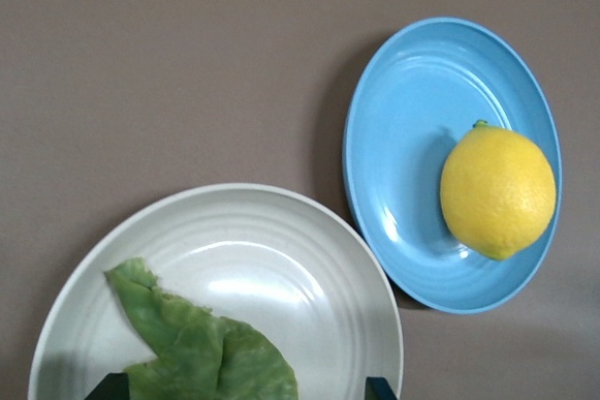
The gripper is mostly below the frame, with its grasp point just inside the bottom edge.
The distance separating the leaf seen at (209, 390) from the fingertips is 0.043 m.
